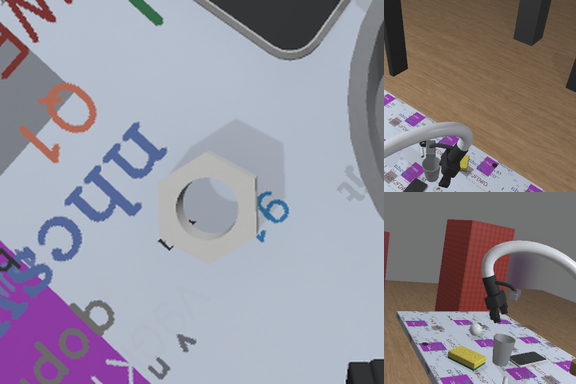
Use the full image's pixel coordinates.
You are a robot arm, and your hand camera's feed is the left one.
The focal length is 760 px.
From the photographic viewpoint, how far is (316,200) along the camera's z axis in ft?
0.690

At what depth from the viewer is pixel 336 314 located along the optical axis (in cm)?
21.2

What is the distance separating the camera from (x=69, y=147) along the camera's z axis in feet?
0.713

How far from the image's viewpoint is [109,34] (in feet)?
0.700

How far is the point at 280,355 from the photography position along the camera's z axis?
0.706 feet
